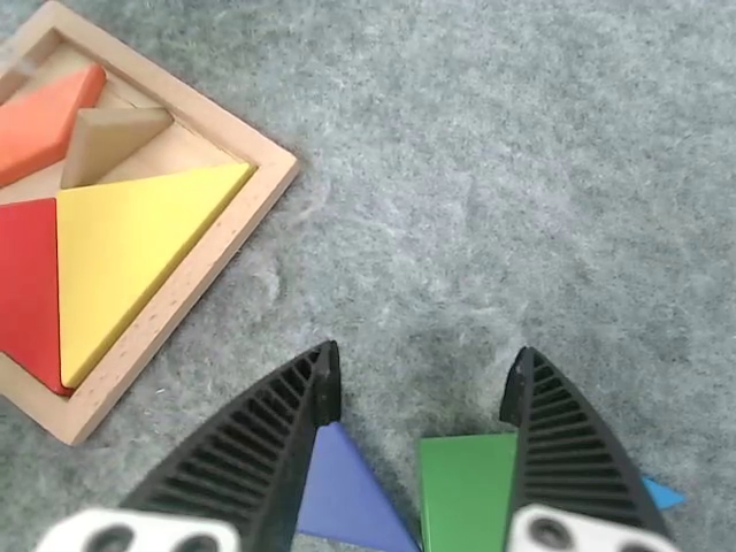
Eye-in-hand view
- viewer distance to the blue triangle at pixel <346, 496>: 0.17 m
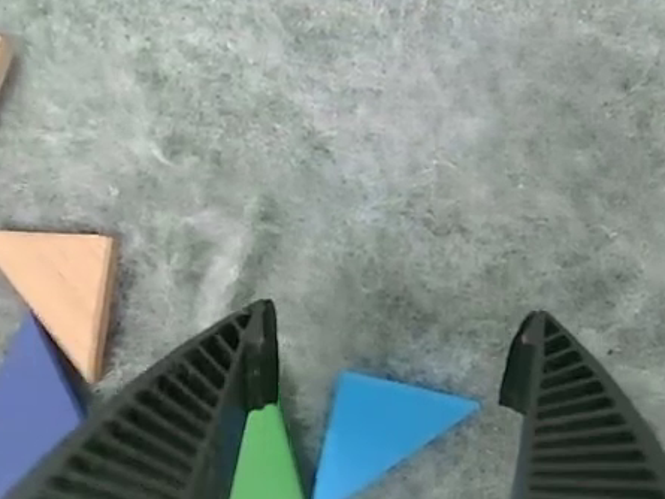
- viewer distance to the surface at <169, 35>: 0.19 m
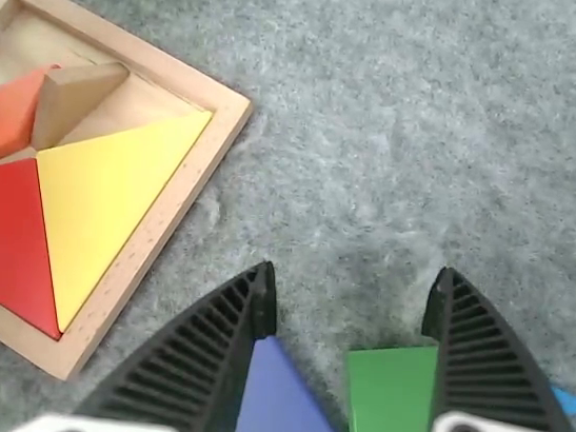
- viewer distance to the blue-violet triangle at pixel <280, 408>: 0.18 m
